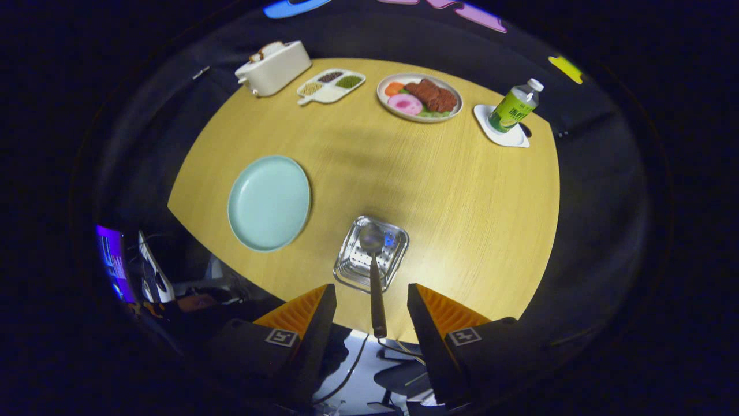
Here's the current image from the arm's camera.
I want to know how far the spot at (x=304, y=130) is from the camera. Answer in inches. Roughly is fine. Write numbers in words.

fifteen inches

Depth to the spot at (x=487, y=245), please. Answer in inches. Roughly is fine. Write numbers in words.

twelve inches

depth from camera for the spot at (x=283, y=173)
Answer in inches. Roughly is fine. Write numbers in words.

fourteen inches

Distance of the spot at (x=241, y=205) relative to the spot at (x=328, y=215), in inches? Roughly is fine. Write numbers in words.

eight inches

At what distance from the camera does the spot at (x=241, y=205) appear, in inches? Roughly is fine. Write numbers in words.

thirteen inches

